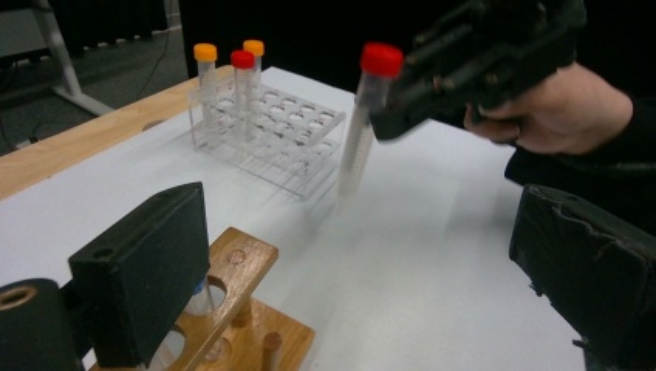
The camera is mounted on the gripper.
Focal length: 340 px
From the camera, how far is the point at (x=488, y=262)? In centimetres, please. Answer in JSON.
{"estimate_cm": 33}
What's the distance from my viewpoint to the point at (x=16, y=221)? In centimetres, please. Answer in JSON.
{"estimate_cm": 29}
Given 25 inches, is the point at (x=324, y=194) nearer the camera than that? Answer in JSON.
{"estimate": true}
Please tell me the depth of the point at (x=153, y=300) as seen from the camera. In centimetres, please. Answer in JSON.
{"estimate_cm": 7}
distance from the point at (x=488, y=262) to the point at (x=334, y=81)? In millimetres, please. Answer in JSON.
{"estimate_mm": 857}
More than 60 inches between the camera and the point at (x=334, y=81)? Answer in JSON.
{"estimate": false}
